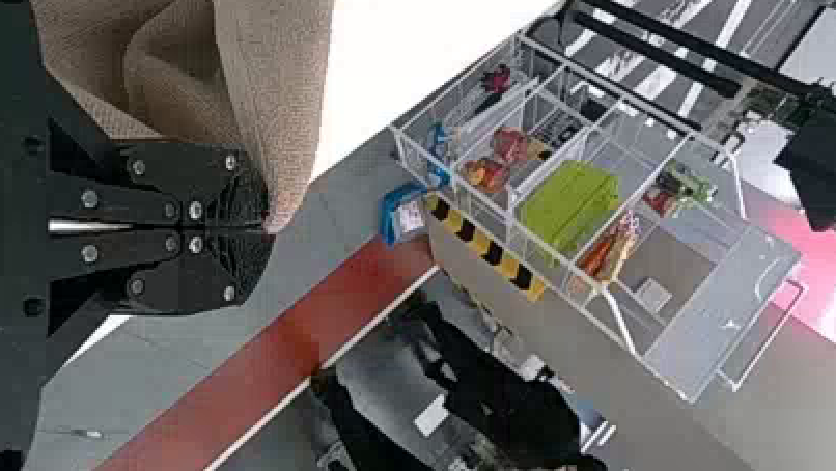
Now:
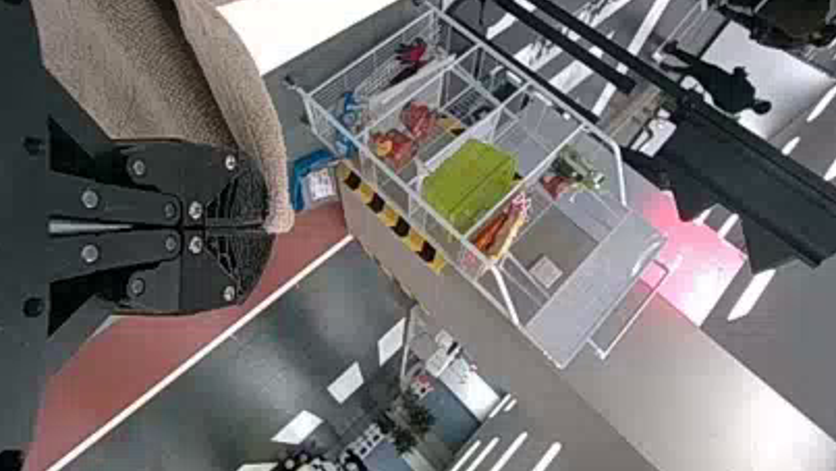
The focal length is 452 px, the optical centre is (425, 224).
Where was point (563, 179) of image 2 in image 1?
[670, 195]
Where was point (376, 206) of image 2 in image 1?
[465, 235]
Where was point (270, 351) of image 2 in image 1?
[361, 385]
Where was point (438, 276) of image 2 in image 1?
[535, 304]
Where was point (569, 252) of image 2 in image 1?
[678, 273]
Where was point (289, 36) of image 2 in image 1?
[433, 70]
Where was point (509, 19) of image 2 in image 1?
[588, 35]
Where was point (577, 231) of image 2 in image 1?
[685, 249]
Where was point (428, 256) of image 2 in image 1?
[523, 283]
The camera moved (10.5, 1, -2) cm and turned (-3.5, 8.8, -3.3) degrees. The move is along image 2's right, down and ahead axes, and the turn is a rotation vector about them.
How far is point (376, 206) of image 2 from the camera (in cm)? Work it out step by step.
Same point in image 1: (465, 235)
Lens distortion: small
Without the rotation = (465, 235) rotated by (3.5, -8.8, 3.3) degrees = (396, 208)
Parallax in x = 396 − 376 = 20 px
Pixels from centre = 396 − 425 = -29 px
Depth = (focal length × move right − pixels from centre × move ahead) / parallax = (452 × 10.5 − (-29) × (-2)) / 20 = (4746 − 58) / 20 = 4688 / 20 = 234.4 cm
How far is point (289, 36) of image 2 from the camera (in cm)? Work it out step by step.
Same point in image 1: (433, 70)
Lens distortion: small
Without the rotation = (433, 70) rotated by (3.5, -8.8, 3.3) degrees = (373, 36)
Parallax in x = 373 − 289 = 84 px
Pixels from centre = 373 − 425 = -52 px
Depth = (focal length × move right − pixels from centre × move ahead) / parallax = (452 × 10.5 − (-52) × (-2)) / 84 = (4746 − 104) / 84 = 4642 / 84 = 55.3 cm
